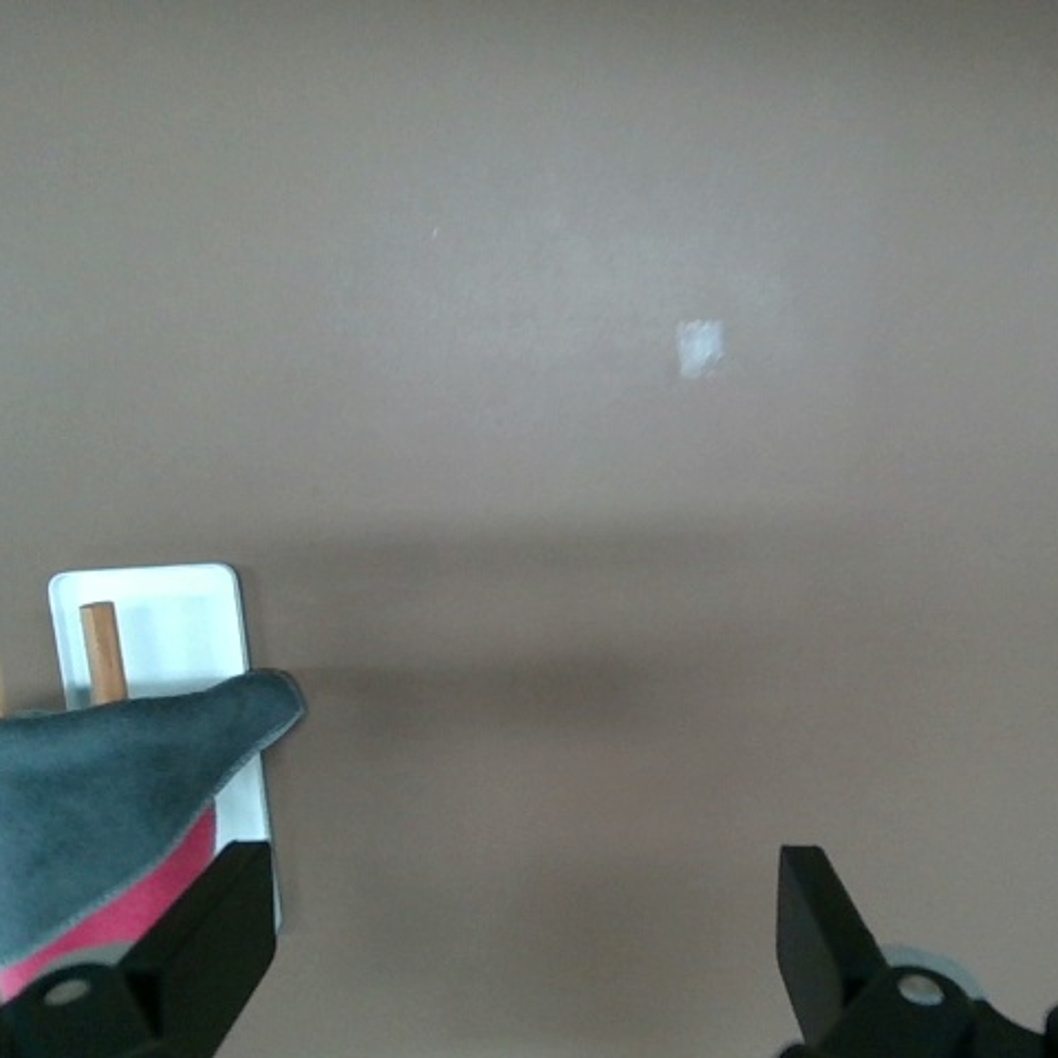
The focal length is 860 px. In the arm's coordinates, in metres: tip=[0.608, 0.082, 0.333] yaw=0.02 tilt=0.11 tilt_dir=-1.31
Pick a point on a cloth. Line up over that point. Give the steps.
Cloth: at (84, 803)
Spot straight below the gripper: (550, 527)
Offset right in the picture ≈ -0.218 m
Offset up in the picture ≈ -0.102 m
Picture right, in the arm's axes = (cos(yaw), sin(yaw)) = (cos(0.02), sin(0.02)) = (1.000, 0.020)
Picture up, in the arm's axes = (-sin(yaw), cos(yaw)) = (-0.020, 1.000)
Move = offset right × picture right + offset up × picture up = -0.218 × (1.000, 0.020) + (-0.102) × (-0.020, 1.000) = (-0.216, -0.106) m
New position = tip + move = (0.608, 0.082) + (-0.216, -0.106) = (0.392, -0.024) m
Distance to move = √((-0.216)² + (-0.106)²) = 0.241 m
Lined up before the move (within 0.02 m)? 0.241 ≥ 0.02, so no
